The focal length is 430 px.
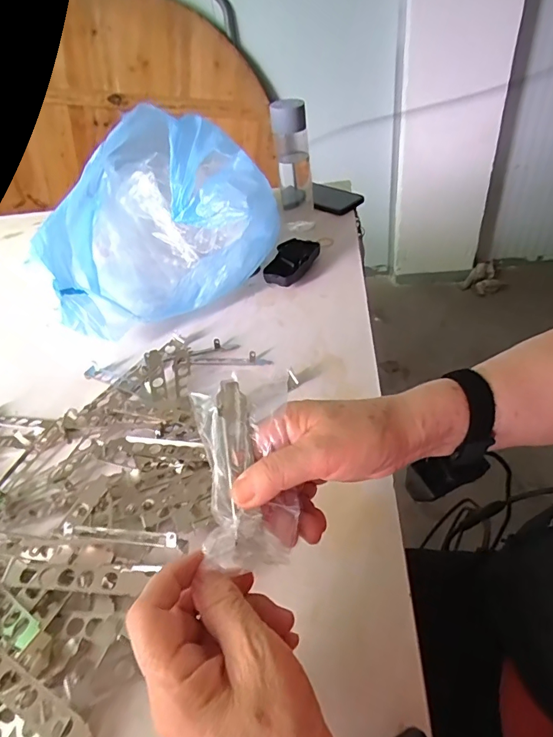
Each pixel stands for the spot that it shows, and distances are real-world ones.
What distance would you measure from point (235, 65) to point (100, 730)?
5.015ft

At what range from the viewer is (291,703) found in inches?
8.44

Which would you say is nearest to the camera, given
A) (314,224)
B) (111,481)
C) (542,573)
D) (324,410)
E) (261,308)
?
(324,410)

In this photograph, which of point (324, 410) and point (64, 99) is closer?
point (324, 410)

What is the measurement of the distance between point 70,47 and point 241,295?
1.155 m

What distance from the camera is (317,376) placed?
1.644ft

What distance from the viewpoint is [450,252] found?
1.670 meters

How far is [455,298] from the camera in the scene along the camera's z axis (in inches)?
64.76

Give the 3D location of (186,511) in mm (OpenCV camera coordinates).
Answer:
(-78, 125, 384)

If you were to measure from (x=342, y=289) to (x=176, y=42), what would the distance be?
1.115m

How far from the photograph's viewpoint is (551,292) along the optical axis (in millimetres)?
1592

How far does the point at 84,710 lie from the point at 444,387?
324 mm

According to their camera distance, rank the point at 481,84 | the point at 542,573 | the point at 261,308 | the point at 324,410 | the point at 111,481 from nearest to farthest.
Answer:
1. the point at 324,410
2. the point at 542,573
3. the point at 111,481
4. the point at 261,308
5. the point at 481,84

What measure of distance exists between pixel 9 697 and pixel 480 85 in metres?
1.326

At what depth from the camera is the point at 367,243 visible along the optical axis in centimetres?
175.8

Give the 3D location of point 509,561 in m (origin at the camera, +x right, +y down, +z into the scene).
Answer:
(0.206, 0.171, 0.383)

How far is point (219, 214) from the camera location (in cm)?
54.3

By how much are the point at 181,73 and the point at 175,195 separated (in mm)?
997

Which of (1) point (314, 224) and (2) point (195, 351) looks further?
(1) point (314, 224)

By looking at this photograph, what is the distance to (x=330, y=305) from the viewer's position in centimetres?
59.0

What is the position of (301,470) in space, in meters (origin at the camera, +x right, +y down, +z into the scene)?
(0.016, 0.064, 0.275)

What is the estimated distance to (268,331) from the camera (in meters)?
0.573

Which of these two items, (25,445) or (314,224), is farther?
(314,224)
